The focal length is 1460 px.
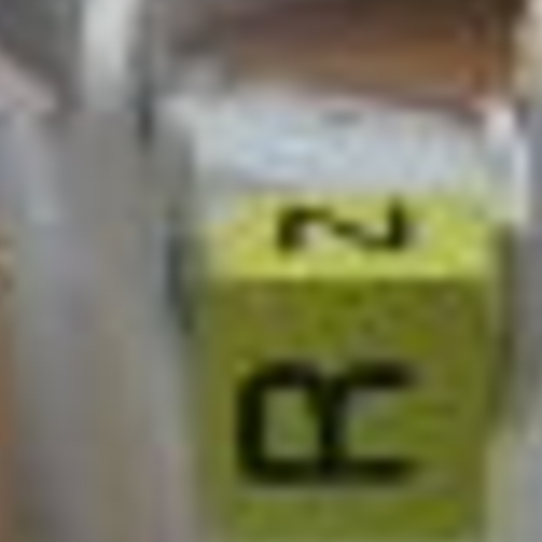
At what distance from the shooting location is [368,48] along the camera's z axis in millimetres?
535

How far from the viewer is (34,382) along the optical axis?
770mm

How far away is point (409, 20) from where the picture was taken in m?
0.575

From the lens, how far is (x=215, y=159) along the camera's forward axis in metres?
0.452

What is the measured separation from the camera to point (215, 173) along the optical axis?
443mm

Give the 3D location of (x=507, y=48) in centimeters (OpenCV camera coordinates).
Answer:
(8.8, -8.3, 54.4)

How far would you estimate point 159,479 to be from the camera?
0.506 meters

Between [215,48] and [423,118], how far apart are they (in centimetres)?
9.1

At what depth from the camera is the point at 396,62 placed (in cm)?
52.2

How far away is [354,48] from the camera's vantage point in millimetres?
534

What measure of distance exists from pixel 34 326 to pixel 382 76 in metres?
0.311

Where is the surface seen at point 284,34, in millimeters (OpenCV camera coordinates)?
(6, -87, 550)

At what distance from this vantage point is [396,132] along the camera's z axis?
0.469 meters

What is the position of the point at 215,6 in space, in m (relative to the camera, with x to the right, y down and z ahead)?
(-0.020, -0.097, 0.549)
